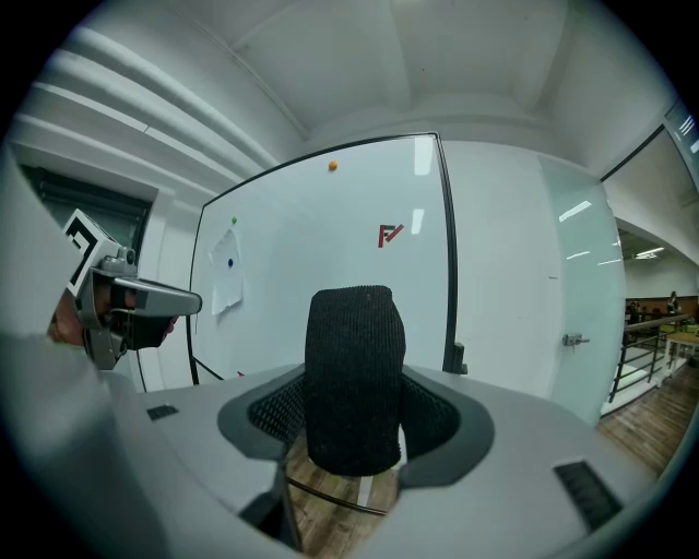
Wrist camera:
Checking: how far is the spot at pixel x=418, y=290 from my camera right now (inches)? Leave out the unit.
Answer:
13.7
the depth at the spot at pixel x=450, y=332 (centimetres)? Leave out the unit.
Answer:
31.9
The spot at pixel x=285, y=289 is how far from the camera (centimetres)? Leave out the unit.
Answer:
46.5
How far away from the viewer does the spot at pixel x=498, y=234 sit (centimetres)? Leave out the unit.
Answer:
87.0
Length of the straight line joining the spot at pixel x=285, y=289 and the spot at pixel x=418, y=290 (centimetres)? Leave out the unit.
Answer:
36.2
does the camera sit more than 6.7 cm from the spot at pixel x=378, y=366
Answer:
Yes
